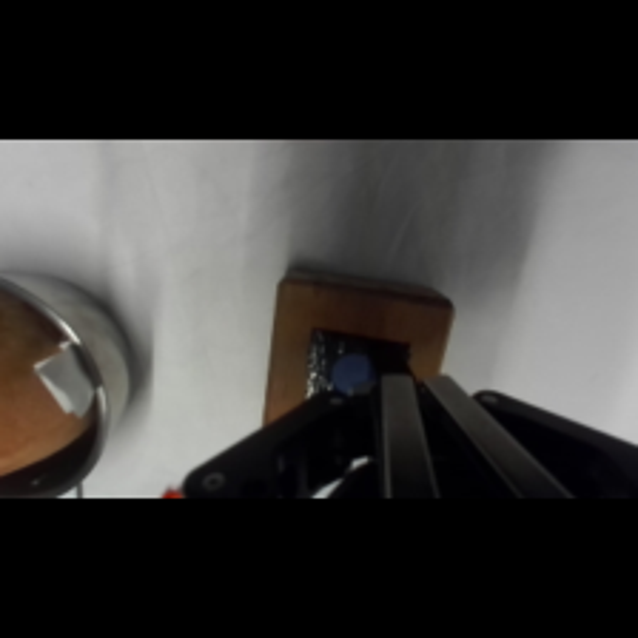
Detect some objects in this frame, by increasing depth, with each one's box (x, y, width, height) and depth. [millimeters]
- white paper piece: [34, 342, 60, 77]; 154 mm
- brown wooden block: [265, 273, 188, 151]; 167 mm
- silver metal bowl: [0, 273, 131, 225]; 181 mm

